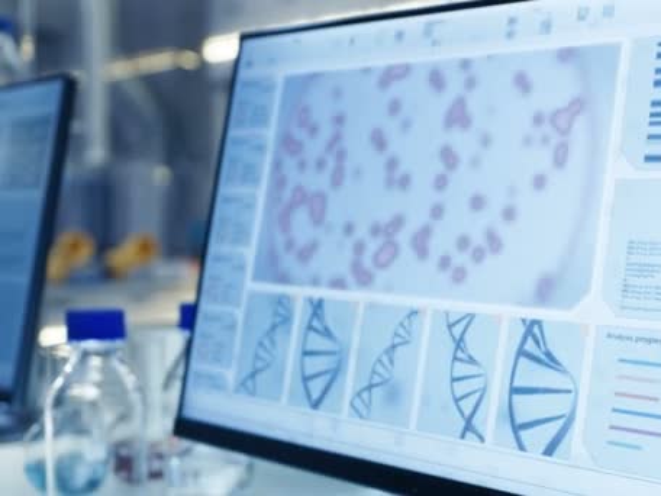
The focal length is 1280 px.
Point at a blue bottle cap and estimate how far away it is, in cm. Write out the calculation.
Position in the image: (96, 325)
Edges: (67, 325), (125, 324)
Size in pixels = √((125 - 67)² + (325 - 324)²) = 58 px
Physical size ≈ 5.3 cm
Depth = focal length × physical size / size in pixels = 1280 × 5.3 / 58 = 117.0 cm
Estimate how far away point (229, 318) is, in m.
1.17
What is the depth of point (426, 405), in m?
1.01
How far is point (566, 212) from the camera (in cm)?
97.2
